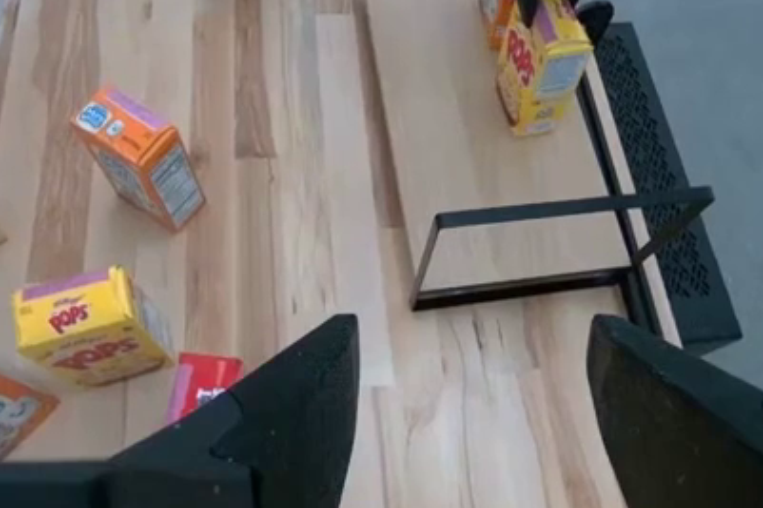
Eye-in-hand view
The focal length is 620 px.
<question>Need the vertical delta between the gripper's pointing axis and the yellow cereal box at [545, 52] in end-effector coordinates. Answer in a sentence.</question>
<answer>I'd say 23 mm up.</answer>
<question>Along the tool's pointing axis, how far past the tip is the orange box at [134, 141]? Tell me briefly.</question>
<answer>361 mm in the pointing direction.</answer>
<question>Quick one: lateral offset from the jaws to the orange box at [134, 141]? Tell me briefly.</question>
<answer>Probably 224 mm left.</answer>
<question>How far does the yellow cereal box at [545, 52] sit to either side of the jaws? Tell me briefly.</question>
<answer>Estimate: 92 mm right.</answer>
